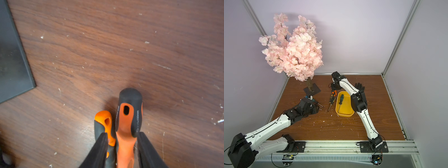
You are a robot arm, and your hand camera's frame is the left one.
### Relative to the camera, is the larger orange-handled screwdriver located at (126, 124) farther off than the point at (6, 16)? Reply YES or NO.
NO

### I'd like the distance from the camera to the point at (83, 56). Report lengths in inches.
About 5 inches

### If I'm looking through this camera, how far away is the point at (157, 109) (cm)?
About 12 centimeters

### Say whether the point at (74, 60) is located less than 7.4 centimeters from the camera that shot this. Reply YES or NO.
NO

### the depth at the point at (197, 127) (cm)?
About 11 centimeters

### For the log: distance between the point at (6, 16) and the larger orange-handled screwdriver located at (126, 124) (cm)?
About 23 centimeters

